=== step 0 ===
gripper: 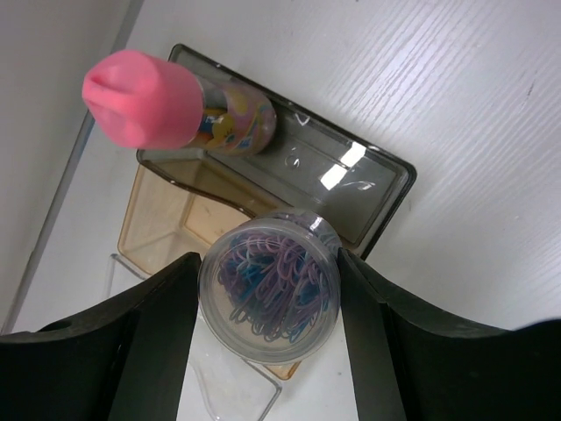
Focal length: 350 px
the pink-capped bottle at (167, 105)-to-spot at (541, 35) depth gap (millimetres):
41
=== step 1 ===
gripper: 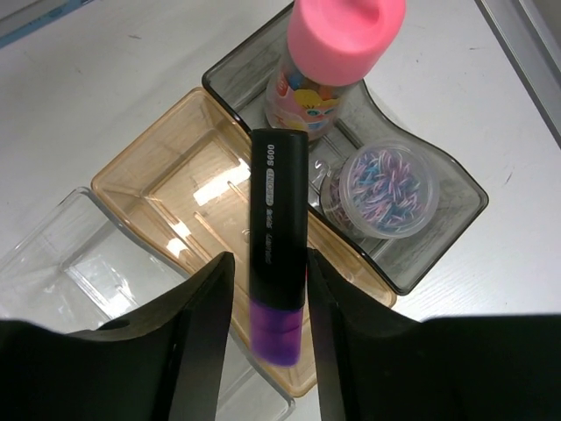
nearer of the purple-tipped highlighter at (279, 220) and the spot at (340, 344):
spot at (340, 344)
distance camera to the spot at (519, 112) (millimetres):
272
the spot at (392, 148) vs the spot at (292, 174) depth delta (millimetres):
76
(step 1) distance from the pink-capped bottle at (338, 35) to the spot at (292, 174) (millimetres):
54
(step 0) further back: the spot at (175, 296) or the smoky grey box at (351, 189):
smoky grey box at (351, 189)
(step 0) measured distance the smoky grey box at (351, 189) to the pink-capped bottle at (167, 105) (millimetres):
142
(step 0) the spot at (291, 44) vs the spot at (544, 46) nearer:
spot at (544, 46)
